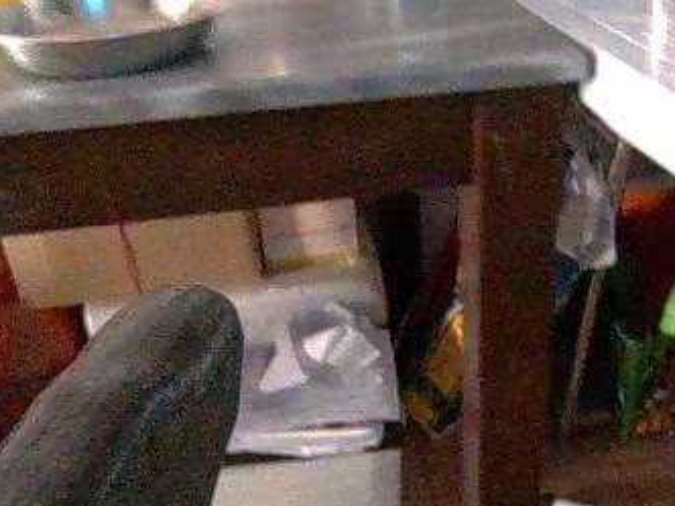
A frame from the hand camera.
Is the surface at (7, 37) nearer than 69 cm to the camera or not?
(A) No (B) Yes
(B) Yes
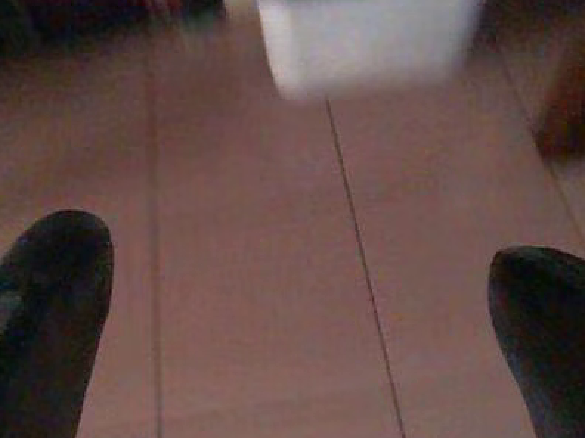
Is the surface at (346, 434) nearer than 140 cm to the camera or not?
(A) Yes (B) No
(A) Yes
